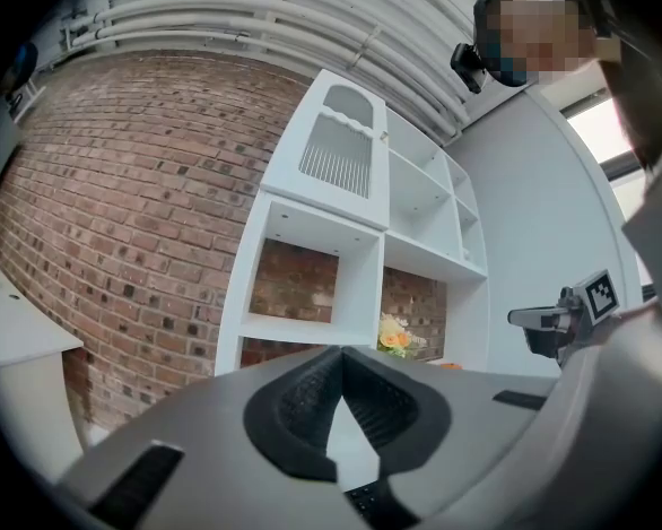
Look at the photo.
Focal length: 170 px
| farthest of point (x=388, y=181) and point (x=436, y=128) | Point (x=436, y=128) |
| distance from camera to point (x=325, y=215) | 34.0 cm |
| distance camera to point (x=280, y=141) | 30.8 cm |
